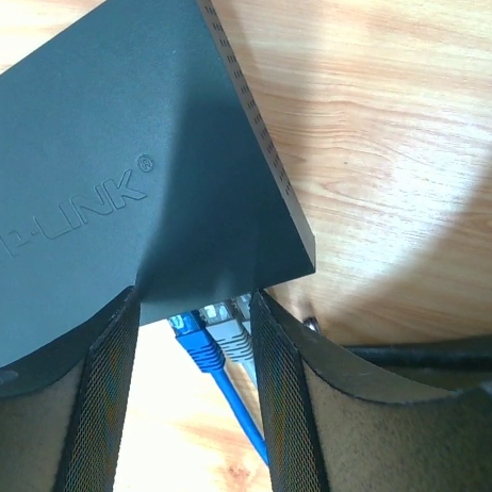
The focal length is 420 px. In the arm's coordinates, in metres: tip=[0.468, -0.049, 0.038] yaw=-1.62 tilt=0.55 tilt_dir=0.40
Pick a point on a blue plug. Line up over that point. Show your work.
Blue plug: at (193, 338)
Spot straight below the gripper: (194, 296)
Error right in the picture ≈ -0.002 m
Error up in the picture ≈ -0.022 m
Picture right, in the arm's axes = (cos(yaw), sin(yaw)) = (cos(-1.62), sin(-1.62)) = (-0.049, -0.999)
Picture up, in the arm's axes = (-sin(yaw), cos(yaw)) = (0.999, -0.049)
Move = error right × picture right + error up × picture up = -0.002 × (-0.049, -0.999) + (-0.022) × (0.999, -0.049) = (-0.022, 0.003) m
Goal = tip + move = (0.468, -0.049) + (-0.022, 0.003) = (0.446, -0.046) m
Distance to move = √((-0.022)² + 0.003²) = 0.022 m
Lined up to begin with (within 0.02 m)? 0.022 ≥ 0.02, so no
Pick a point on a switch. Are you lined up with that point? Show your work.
Switch: at (95, 183)
Spot straight below the gripper: (194, 296)
Error right in the picture ≈ -0.032 m
Error up in the picture ≈ 0.040 m
Picture right, in the arm's axes = (cos(yaw), sin(yaw)) = (cos(-1.62), sin(-1.62)) = (-0.049, -0.999)
Picture up, in the arm's axes = (-sin(yaw), cos(yaw)) = (0.999, -0.049)
Move = error right × picture right + error up × picture up = -0.032 × (-0.049, -0.999) + 0.040 × (0.999, -0.049) = (0.042, 0.030) m
Goal = tip + move = (0.468, -0.049) + (0.042, 0.030) = (0.510, -0.019) m
Distance to move = √(0.042² + 0.030²) = 0.052 m
Lined up (within 0.02 m)? 0.052 ≥ 0.02, so no
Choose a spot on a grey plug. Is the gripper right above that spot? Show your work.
Grey plug: at (229, 330)
Spot straight below the gripper: (194, 296)
Error right in the picture ≈ 0.012 m
Error up in the picture ≈ -0.016 m
Picture right, in the arm's axes = (cos(yaw), sin(yaw)) = (cos(-1.62), sin(-1.62)) = (-0.049, -0.999)
Picture up, in the arm's axes = (-sin(yaw), cos(yaw)) = (0.999, -0.049)
Move = error right × picture right + error up × picture up = 0.012 × (-0.049, -0.999) + (-0.016) × (0.999, -0.049) = (-0.017, -0.011) m
Goal = tip + move = (0.468, -0.049) + (-0.017, -0.011) = (0.451, -0.060) m
Distance to move = √((-0.017)² + (-0.011)²) = 0.02025 m
Lined up (within 0.02 m)? 0.02025 ≥ 0.02, so no
